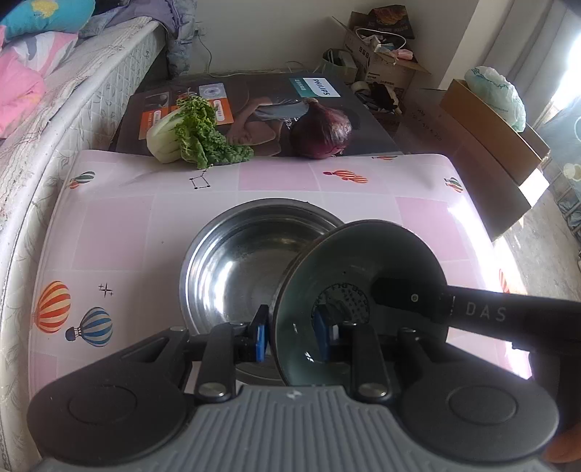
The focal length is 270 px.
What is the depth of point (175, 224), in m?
0.284
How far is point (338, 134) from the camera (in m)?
0.384
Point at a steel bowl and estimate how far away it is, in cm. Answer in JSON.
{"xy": [236, 261], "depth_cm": 25.5}
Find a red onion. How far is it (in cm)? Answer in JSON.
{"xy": [321, 133], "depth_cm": 38.3}
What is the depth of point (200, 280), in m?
0.221
